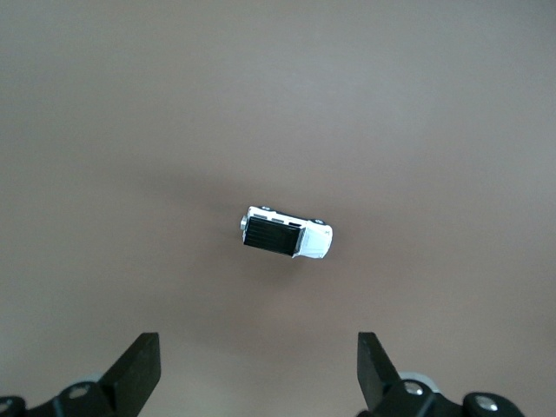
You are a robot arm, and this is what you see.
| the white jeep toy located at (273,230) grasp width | 5 cm |
